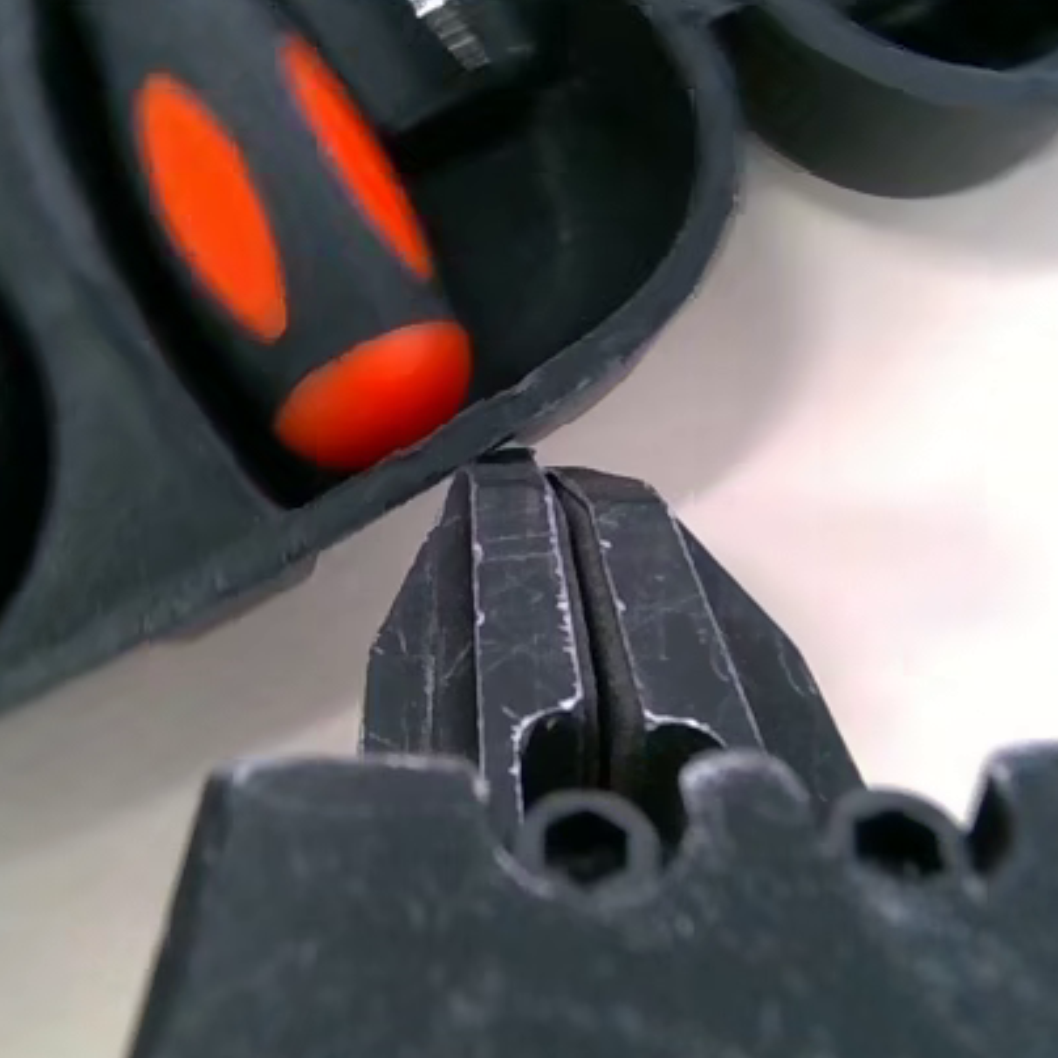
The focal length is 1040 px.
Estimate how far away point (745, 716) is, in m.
0.064
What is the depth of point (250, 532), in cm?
9.7
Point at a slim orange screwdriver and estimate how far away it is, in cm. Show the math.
Pixel: (284, 216)
Edges: (132, 174), (331, 75)
Size in the image = sqrt((331 - 132)**2 + (174 - 75)**2) = 222 px
Real size ~ 2.4 cm
Depth = focal length * real size / size in the image = 1040 * 2.4 / 222 = 11.2 cm
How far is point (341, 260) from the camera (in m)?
0.106
